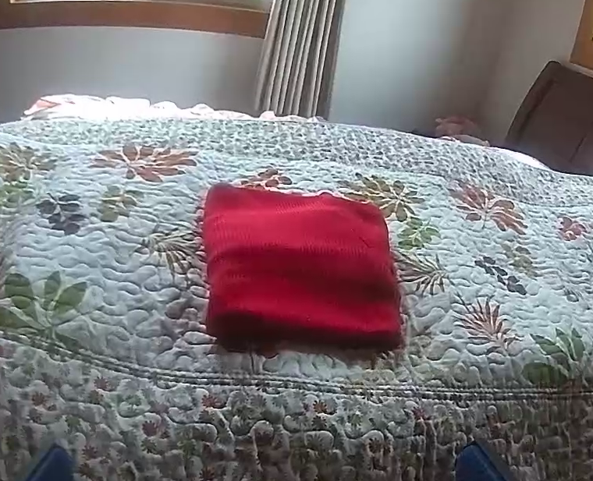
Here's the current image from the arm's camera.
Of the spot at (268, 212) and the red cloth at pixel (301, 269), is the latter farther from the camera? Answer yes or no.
No.
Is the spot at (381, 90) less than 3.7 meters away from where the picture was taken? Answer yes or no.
Yes.
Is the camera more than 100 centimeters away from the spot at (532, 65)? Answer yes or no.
Yes.
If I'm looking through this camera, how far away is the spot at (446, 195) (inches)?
32.0 inches.
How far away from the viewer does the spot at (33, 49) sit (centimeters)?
202.7 centimeters.
